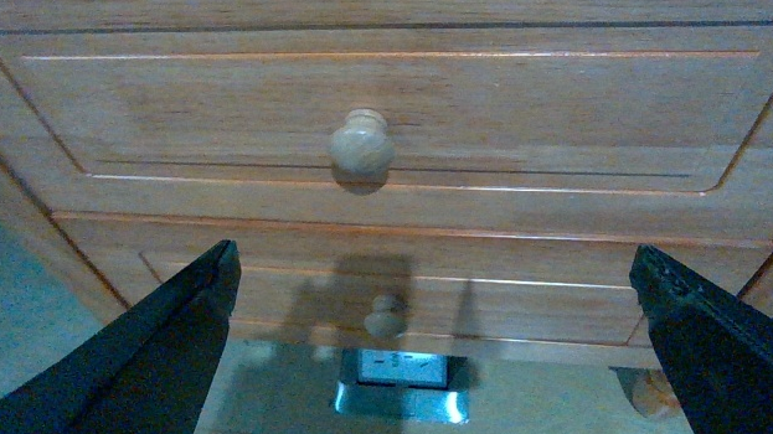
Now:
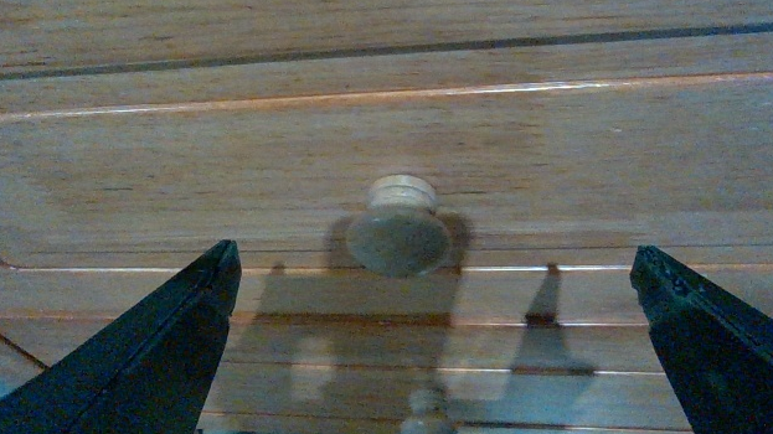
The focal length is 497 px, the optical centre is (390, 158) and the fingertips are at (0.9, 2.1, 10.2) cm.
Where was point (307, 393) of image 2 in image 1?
[297, 295]
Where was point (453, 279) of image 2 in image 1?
[402, 192]
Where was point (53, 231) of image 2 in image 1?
[125, 143]
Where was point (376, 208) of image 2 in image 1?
[346, 127]
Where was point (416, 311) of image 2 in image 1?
[377, 219]
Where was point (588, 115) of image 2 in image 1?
[478, 74]
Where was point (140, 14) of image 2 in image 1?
out of view
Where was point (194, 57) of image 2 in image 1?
[241, 24]
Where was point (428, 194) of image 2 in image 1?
[382, 123]
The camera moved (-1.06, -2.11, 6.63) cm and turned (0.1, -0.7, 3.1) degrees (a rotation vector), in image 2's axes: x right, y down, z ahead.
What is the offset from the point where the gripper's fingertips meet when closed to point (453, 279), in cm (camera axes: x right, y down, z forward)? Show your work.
In image 1: (402, 192)
Lens distortion: small
Without the rotation = (402, 192) rotated by (-0.1, 0.7, -3.1) degrees = (410, 192)
Parallax in y = 192 − 279 = -87 px
Pixels from centre = 192 − 158 = 34 px
Depth = (focal length × move down − pixels from centre × move ahead) ÷ parallax = (497 × (-2.11) − 34 × 6.63) ÷ (-87) = (-1048.67 − 225.42) ÷ (-87) = -1274.09 ÷ (-87) = 14.6 cm
Right of the camera = (x − centre x) × depth ÷ focal length = (453 − 390) × 14.6 ÷ 497 = 1.9 cm
Down from the camera = (y − centre y) × depth ÷ focal length = (279 − 158) × 14.6 ÷ 497 = 3.6 cm
From the fingertips = (right, down, depth) − fingertips = (1.9, 3.6, 14.6) − (0.9, 2.1, 10.2) = (1.0, 1.5, 4.4) cm
Between the fingers? no
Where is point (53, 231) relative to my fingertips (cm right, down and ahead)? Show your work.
In image 1: (125, 143)
Lens distortion: small
Without the rotation = (125, 143) rotated by (-0.1, 0.7, -3.1) degrees = (132, 158)
Parallax in x = 132 − 53 = 79 px
Pixels from centre = 132 − 390 = -258 px
Depth = (focal length × move right − pixels from centre × move ahead) ÷ parallax = (497 × (-1.06) − (-258) × 6.63) ÷ 79 = (-526.82 − (-1710.54)) ÷ 79 = 1183.72 ÷ 79 = 15.0 cm
Right of the camera = (x − centre x) × depth ÷ focal length = (53 − 390) × 15.0 ÷ 497 = -10.2 cm
Down from the camera = (y − centre y) × depth ÷ focal length = (231 − 158) × 15.0 ÷ 497 = 2.2 cm
From the fingertips = (right, down, depth) − fingertips = (-10.2, 2.2, 15.0) − (0.9, 2.1, 10.2) = (-11.1, 0.1, 4.8) cm
Between the fingers? no
